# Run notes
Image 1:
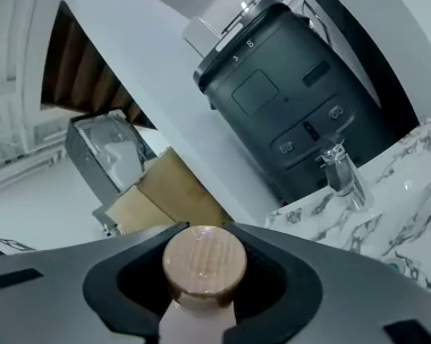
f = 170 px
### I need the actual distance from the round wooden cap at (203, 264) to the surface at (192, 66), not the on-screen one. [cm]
Approximately 145.2 cm

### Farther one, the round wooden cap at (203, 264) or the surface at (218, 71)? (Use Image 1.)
The surface at (218, 71)

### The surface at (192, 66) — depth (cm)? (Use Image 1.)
Approximately 121.2 cm

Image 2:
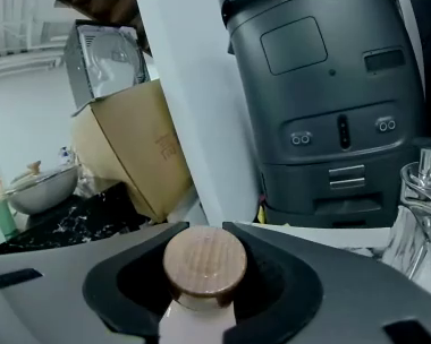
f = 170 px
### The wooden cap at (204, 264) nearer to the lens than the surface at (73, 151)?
Yes

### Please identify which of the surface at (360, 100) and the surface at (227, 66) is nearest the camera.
The surface at (360, 100)

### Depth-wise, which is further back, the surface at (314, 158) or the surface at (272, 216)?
The surface at (272, 216)

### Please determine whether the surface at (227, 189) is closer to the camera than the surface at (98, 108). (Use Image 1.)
Yes

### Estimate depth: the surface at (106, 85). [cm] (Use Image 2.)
Approximately 103.6 cm

